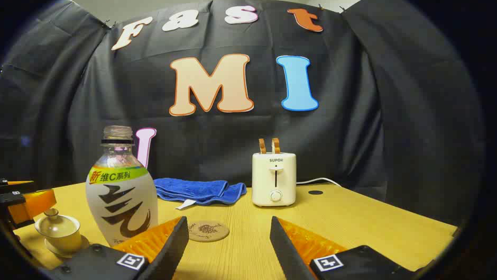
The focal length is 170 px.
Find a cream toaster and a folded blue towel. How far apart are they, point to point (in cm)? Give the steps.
Cream toaster: at (274, 177), depth: about 34.7 cm
Folded blue towel: at (198, 189), depth: about 48.0 cm
Difference in the image plane: about 20.3 cm
Depth difference = 48.0 - 34.7 = 13.3 cm
Distance = sqrt(difference in the image plane^2 + depth difference^2) = sqrt(20.3^2 + 13.3^2) = 24.3 cm
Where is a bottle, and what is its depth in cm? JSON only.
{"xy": [121, 195], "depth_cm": 9.2}
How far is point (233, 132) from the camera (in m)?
0.572
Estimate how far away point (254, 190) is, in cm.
37.1
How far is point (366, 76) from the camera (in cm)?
47.9
